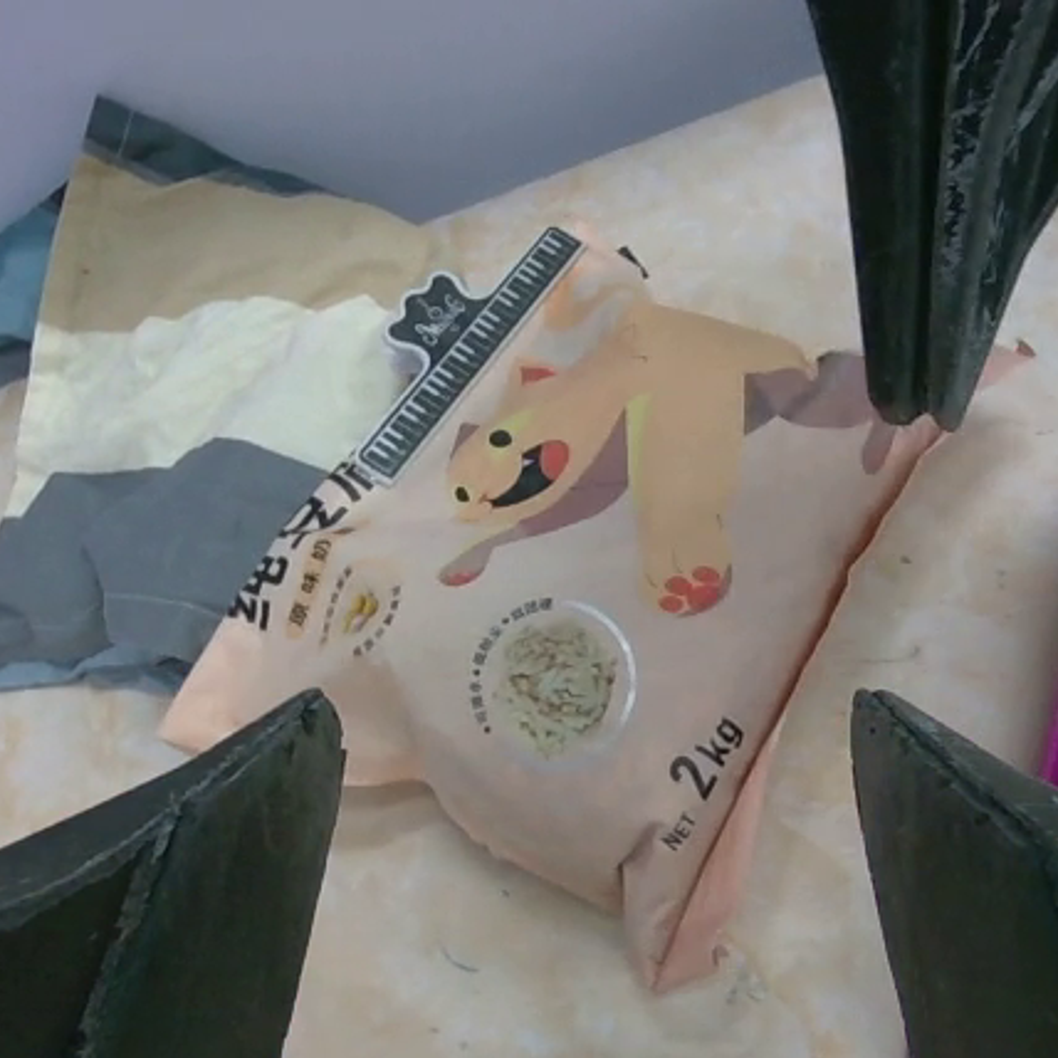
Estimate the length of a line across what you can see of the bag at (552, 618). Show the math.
Physical size ≈ 19.4 cm
Opposite edges: (453, 815), (706, 317)
Size in pixels = sqrt((706 - 453)^2 + (815 - 317)^2) = 559 px
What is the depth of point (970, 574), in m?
0.351
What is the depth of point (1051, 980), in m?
0.083
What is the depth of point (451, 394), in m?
0.382
